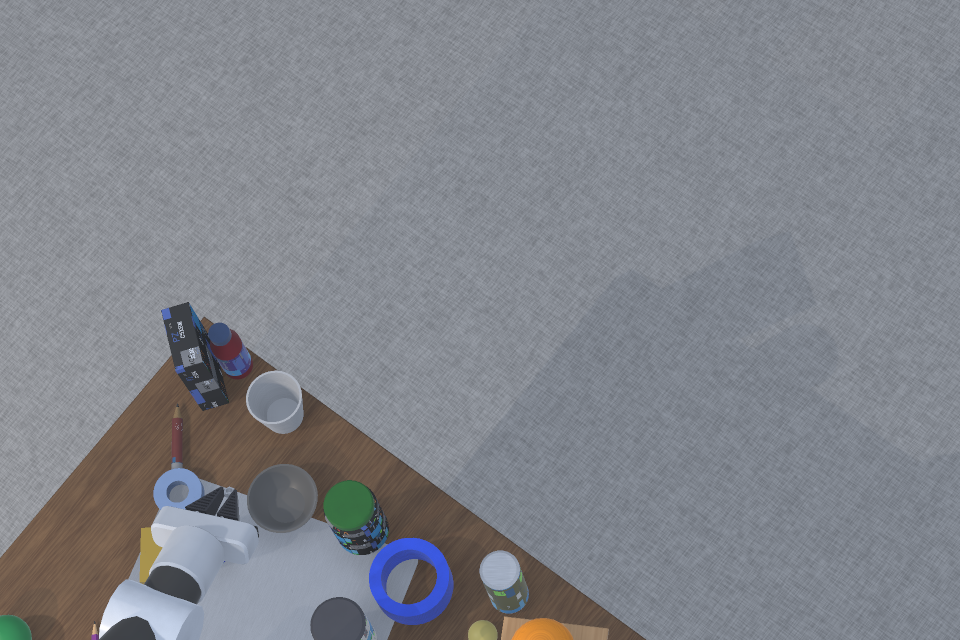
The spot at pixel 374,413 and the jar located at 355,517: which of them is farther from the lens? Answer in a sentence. The spot at pixel 374,413 is further away.
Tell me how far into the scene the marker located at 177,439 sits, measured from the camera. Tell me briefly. Maybe 3.40 metres.
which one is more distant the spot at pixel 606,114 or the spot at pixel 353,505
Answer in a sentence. It's the spot at pixel 606,114.
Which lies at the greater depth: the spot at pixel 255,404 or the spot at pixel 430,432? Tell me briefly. the spot at pixel 430,432
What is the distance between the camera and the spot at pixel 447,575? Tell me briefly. Approximately 3.25 metres.
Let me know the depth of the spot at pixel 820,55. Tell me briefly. Roughly 4.23 metres from the viewpoint.
